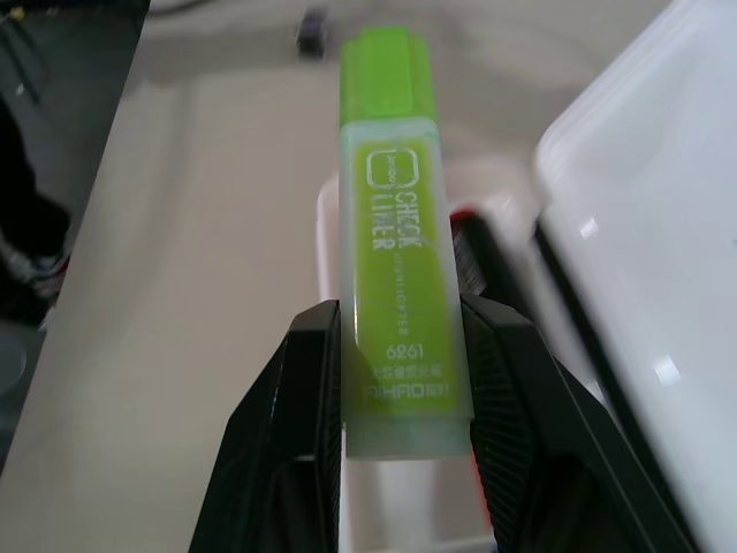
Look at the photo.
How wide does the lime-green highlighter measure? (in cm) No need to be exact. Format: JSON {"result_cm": 2}
